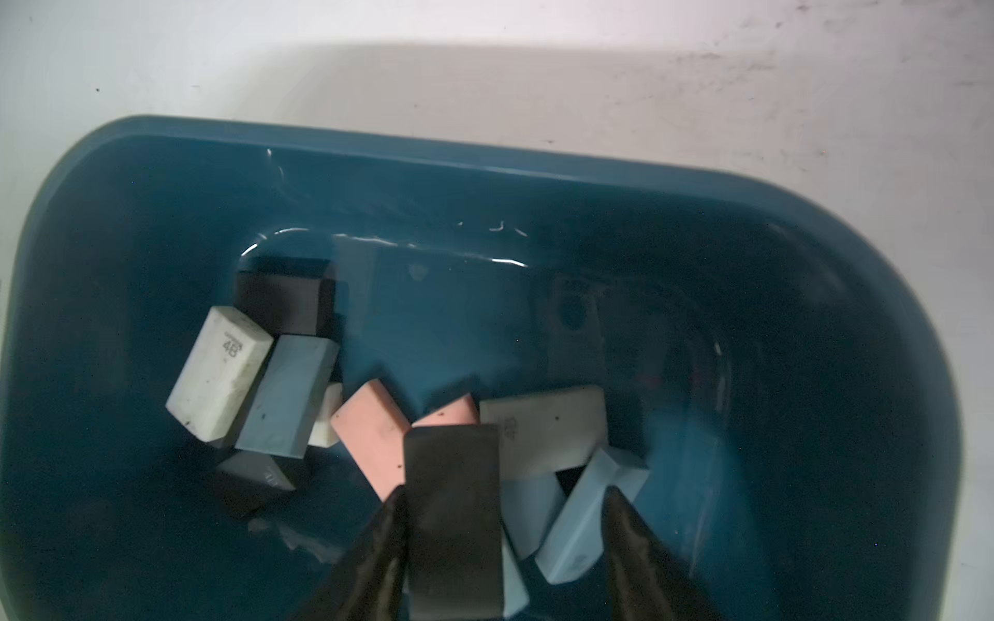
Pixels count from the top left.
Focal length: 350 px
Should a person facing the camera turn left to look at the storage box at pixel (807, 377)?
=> yes
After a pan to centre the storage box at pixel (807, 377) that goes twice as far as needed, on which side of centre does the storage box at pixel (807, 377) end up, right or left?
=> left
